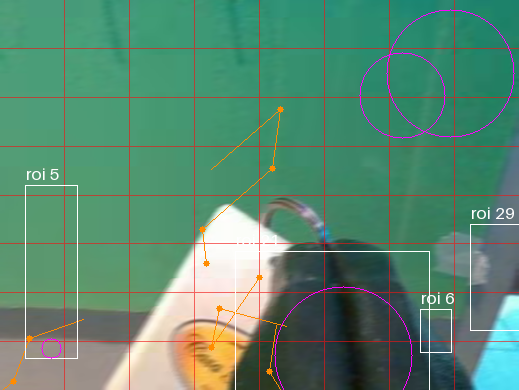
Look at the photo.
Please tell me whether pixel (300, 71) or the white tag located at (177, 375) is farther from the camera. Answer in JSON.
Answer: {"answer": "pixel (300, 71)"}
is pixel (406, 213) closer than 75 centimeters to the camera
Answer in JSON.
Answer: {"answer": true}
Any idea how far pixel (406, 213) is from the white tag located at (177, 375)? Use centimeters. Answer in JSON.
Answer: {"answer_cm": 34.9}
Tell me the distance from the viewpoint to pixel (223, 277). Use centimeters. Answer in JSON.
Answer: {"answer_cm": 11.6}
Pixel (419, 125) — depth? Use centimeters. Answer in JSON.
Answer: {"answer_cm": 38.5}
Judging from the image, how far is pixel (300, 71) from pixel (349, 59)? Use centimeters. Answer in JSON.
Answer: {"answer_cm": 3.8}
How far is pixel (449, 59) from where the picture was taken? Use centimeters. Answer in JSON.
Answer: {"answer_cm": 36.3}
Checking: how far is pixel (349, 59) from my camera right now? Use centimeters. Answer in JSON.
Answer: {"answer_cm": 36.5}
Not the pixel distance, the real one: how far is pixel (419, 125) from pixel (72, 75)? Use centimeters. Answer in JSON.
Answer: {"answer_cm": 27.6}
